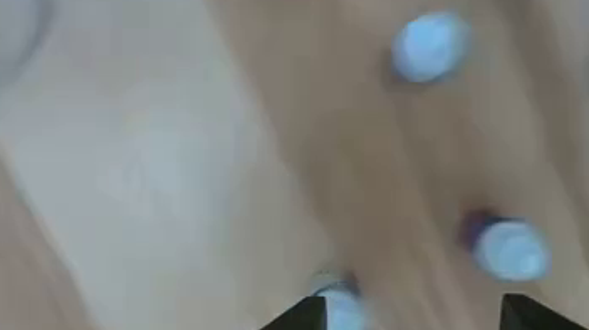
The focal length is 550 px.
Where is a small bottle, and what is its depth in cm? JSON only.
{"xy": [504, 240], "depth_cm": 16.9}
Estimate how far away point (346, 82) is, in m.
0.19
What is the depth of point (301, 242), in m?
0.20
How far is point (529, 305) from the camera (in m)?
0.10
